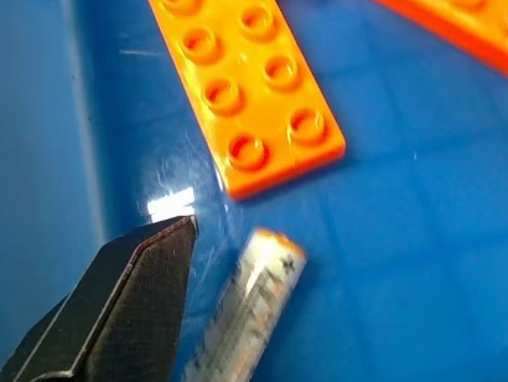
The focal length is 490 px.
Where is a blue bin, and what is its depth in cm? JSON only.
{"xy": [416, 368], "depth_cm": 10.6}
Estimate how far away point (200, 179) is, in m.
0.117
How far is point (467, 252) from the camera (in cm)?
11.4
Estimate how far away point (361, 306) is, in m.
0.110
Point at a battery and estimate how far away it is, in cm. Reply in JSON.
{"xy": [222, 365], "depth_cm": 9.8}
